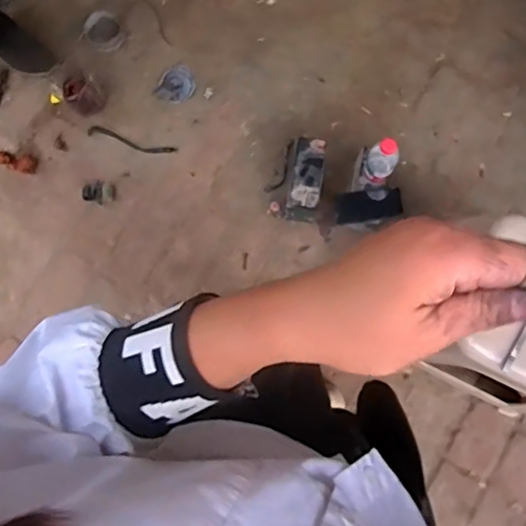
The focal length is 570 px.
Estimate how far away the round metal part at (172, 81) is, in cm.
156.6
